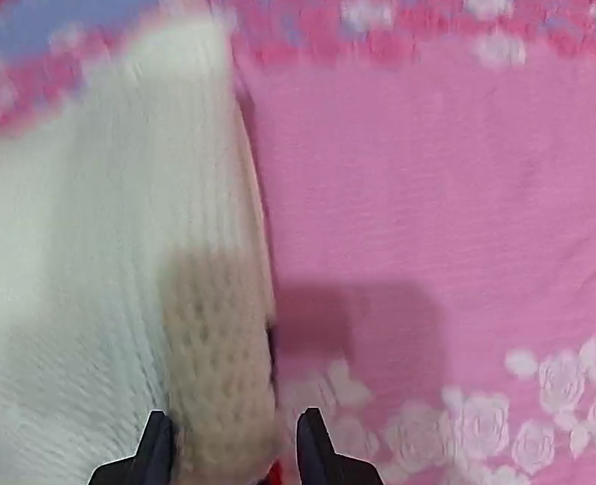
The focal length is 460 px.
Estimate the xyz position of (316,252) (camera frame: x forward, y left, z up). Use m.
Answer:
(0.207, -0.008, -0.004)

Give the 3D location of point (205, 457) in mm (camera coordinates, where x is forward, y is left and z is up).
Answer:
(105, 23, -54)

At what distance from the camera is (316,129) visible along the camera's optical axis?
9.46 inches

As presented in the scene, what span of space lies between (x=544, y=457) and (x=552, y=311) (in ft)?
0.201

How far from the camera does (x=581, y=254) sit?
0.612 ft

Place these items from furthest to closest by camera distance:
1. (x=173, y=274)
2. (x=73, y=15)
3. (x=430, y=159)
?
(x=73, y=15) > (x=430, y=159) > (x=173, y=274)

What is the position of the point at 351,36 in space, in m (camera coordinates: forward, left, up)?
(0.273, -0.037, 0.132)

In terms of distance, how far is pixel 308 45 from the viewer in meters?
0.274

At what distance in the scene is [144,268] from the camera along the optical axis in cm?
12.6

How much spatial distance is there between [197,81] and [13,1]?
48.2 centimetres

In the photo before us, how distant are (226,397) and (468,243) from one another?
134 millimetres

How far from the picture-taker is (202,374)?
0.112m

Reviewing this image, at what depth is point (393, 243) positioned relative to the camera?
203 millimetres

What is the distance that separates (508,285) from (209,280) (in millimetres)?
132

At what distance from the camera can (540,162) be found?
0.212 metres

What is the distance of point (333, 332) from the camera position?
0.189 meters

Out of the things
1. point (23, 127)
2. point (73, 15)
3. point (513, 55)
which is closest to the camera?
point (513, 55)

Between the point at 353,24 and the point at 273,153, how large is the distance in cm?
11.9

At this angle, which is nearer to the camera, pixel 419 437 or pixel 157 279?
pixel 157 279

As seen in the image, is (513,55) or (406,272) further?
(513,55)

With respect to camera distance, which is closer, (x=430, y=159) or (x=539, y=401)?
(x=539, y=401)

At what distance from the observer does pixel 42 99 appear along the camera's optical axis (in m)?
0.303

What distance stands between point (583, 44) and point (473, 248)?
0.194 m
